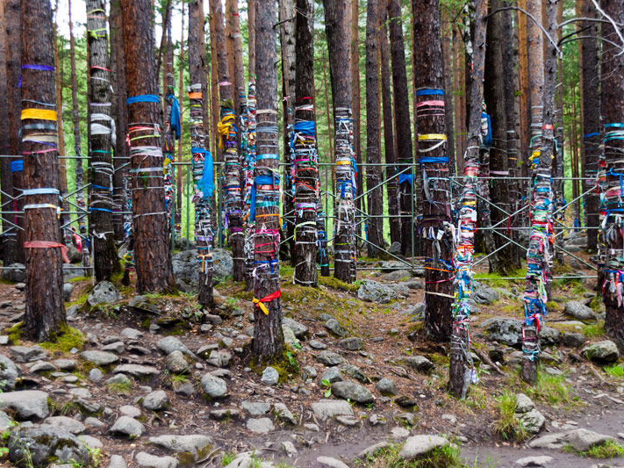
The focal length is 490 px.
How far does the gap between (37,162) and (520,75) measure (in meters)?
14.7

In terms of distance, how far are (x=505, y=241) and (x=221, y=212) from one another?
21.9ft

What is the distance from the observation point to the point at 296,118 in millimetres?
7523

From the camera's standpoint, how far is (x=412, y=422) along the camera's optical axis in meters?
4.88

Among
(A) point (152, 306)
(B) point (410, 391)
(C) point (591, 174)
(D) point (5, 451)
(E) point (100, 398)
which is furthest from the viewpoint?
(C) point (591, 174)

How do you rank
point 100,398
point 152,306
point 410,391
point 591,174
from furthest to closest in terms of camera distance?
point 591,174 → point 152,306 → point 410,391 → point 100,398

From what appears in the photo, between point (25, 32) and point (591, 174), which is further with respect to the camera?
point (591, 174)

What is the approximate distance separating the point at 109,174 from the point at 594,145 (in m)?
12.8

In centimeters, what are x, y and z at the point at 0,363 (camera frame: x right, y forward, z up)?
(-275, 434, -114)

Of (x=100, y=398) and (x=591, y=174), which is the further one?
(x=591, y=174)

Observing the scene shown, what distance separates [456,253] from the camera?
17.6 feet

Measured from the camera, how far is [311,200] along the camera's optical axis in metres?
7.49

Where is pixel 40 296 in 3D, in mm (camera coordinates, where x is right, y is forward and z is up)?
(-2877, 5208, -661)

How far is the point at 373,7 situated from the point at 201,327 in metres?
10.7

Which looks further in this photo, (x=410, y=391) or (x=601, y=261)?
(x=601, y=261)

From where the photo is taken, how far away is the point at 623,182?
6567 mm

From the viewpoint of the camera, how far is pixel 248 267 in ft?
25.8

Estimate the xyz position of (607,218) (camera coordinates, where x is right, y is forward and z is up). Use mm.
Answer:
(4120, 6695, 220)

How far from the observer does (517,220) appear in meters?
11.9

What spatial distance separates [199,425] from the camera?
4.47 m

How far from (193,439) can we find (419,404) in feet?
8.09

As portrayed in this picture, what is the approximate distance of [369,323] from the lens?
7561 millimetres

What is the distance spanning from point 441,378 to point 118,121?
12485 millimetres
